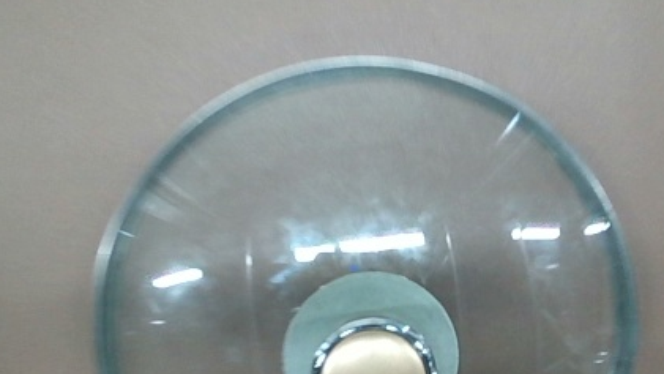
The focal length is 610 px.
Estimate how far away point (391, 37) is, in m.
0.260
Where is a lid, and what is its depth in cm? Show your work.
Position in the image: (363, 193)
Edge pixels: (96, 324), (636, 324)
Size in pixels = 636 − 96 = 540 px
Real size ≈ 24.4 cm
Distance = focal length × real size ÷ size in pixels = 610 × 24.4 ÷ 540 = 27.6 cm
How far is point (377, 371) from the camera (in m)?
0.220
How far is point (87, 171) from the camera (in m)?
0.265
